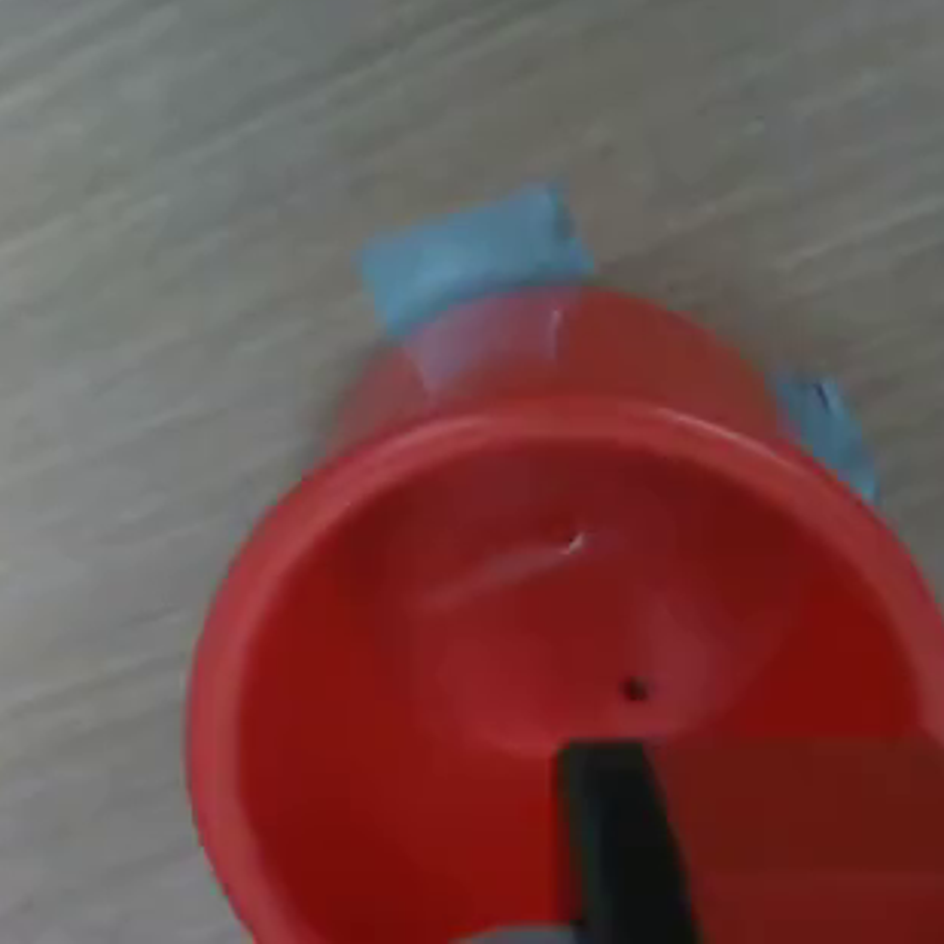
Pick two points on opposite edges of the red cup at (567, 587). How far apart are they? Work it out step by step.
True size ≈ 8.5 cm
Endpoints: (190, 751), (830, 474)
Size in the image = √((830 - 190)² + (751 - 474)²) = 697 px
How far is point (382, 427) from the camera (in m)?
0.231
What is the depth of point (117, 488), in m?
0.302
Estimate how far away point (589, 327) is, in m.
0.261
